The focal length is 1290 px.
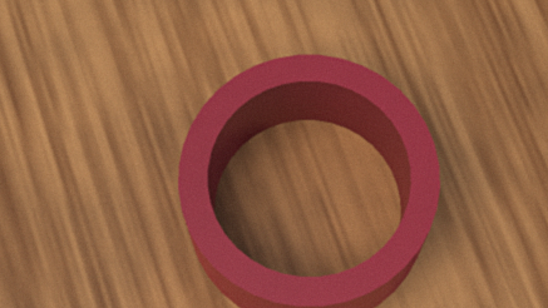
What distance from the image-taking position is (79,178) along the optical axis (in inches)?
20.99

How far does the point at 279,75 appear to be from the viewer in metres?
0.494

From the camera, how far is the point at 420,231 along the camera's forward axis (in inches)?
18.73

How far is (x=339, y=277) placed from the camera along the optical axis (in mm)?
471

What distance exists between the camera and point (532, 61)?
54.6 cm

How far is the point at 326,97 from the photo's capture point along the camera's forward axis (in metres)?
0.509

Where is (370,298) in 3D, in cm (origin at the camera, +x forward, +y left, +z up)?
(48.6, -3.6, -5.4)

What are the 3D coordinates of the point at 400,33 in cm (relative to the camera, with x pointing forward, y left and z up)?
(55.0, -5.4, 5.2)

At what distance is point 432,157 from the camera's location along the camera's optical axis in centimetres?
48.4

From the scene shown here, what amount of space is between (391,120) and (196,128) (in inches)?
2.91

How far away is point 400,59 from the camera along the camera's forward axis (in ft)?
1.794

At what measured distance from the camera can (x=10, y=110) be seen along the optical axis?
0.542 m

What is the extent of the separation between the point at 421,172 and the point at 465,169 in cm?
5.5

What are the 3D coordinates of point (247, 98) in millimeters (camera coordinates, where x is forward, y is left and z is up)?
(492, 10, 21)
